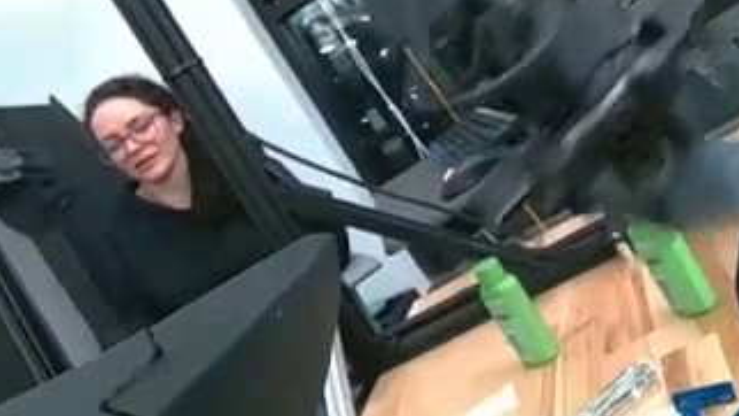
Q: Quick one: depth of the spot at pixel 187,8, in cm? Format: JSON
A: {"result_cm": 358}
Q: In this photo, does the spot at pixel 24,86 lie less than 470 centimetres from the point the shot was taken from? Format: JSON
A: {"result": true}
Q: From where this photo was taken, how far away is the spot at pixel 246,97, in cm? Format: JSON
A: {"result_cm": 362}
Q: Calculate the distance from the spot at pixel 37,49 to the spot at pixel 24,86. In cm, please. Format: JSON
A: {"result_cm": 16}
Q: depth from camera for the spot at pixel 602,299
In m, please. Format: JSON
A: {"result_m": 0.67}
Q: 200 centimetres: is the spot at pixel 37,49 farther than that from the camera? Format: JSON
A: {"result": true}
